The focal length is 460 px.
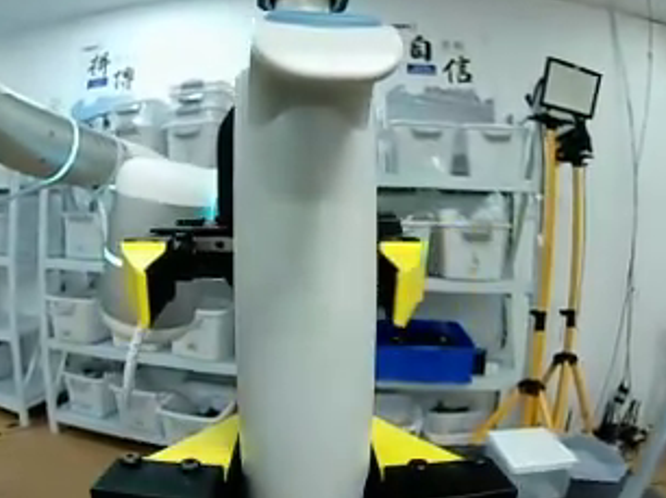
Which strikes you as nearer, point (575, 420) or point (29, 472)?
point (29, 472)

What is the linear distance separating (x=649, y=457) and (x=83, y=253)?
7.636ft

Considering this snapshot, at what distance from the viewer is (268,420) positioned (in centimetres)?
7.3

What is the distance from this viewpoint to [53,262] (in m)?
1.986

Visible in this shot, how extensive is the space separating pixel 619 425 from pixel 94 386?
294.0cm

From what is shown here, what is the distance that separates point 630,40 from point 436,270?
205.8cm

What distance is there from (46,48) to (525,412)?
3615mm

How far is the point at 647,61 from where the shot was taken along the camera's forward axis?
2.234 meters

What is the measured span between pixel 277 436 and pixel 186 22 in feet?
9.613

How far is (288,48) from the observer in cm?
6.2

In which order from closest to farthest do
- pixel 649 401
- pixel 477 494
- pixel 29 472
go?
1. pixel 477 494
2. pixel 29 472
3. pixel 649 401

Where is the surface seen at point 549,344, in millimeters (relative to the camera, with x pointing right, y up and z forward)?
(1177, -512, 2256)

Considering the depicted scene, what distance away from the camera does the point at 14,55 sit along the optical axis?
8.464 feet

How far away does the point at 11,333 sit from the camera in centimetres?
201.5

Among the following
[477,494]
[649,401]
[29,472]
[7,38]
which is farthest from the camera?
[7,38]

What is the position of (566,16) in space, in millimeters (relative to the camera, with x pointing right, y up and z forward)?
(1442, 1411, 2277)

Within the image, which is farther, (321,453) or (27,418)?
(27,418)

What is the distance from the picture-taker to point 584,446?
0.645m

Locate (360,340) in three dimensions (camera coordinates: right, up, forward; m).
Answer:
(0.005, -0.015, 0.074)

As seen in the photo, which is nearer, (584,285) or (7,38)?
(584,285)

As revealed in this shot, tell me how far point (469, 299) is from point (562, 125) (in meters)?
1.070

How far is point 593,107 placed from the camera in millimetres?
1607

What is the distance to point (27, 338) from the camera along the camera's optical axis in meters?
2.280
